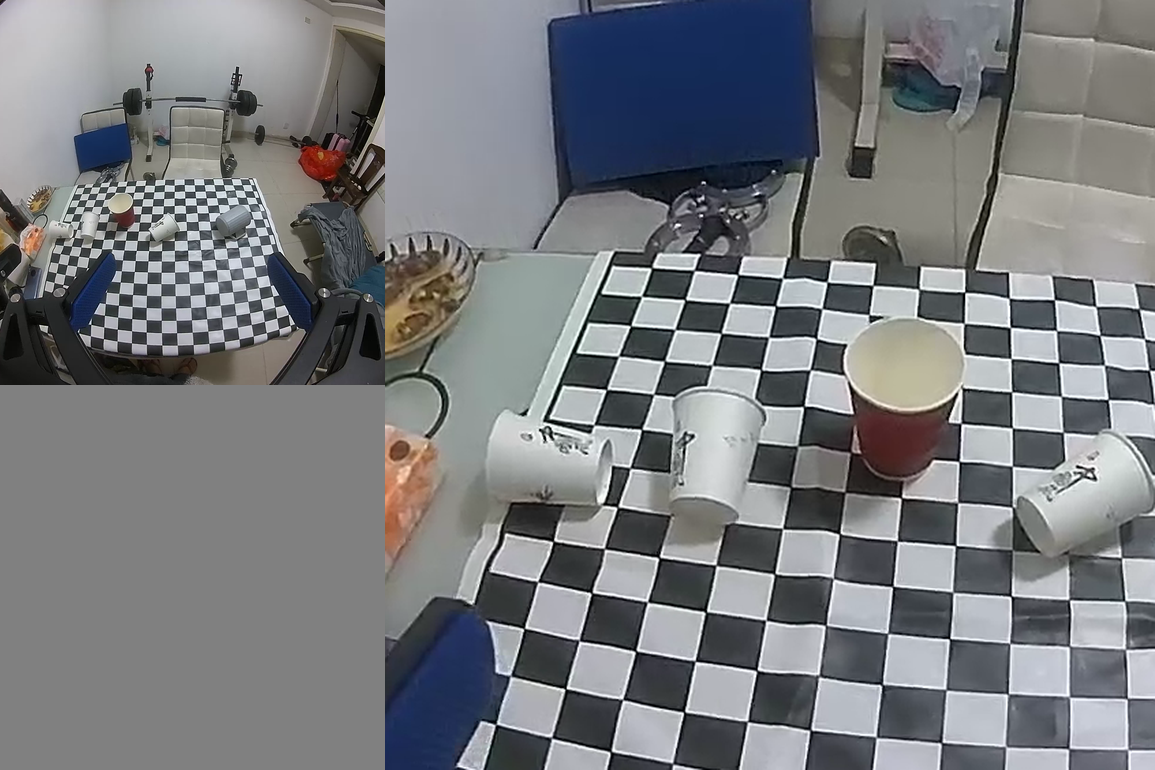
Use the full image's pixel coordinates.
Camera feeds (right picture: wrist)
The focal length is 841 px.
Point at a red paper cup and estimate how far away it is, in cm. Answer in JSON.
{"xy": [903, 399], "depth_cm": 58.8}
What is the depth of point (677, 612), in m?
0.58
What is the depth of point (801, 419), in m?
0.69
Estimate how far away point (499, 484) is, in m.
0.60
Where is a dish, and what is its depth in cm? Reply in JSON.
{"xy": [407, 290], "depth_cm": 79.0}
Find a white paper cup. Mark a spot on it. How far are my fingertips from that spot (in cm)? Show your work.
Where the fingertips would meet: at (827, 575), depth ≈ 13.1 cm
White paper cup: at (715, 454), depth ≈ 60.3 cm
Forward = object depth − fingertip depth = 60.3 − 13.1 = 47.2 cm
Right of the fingertips ≈ -8.3 cm
Down from the fingertips ≈ 3.6 cm
Distance = √(forward² + right² + down²) = √(47.2² + (-8.3)² + 3.6²) = 48.1 cm
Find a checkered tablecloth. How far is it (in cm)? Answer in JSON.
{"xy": [827, 730], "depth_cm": 51.9}
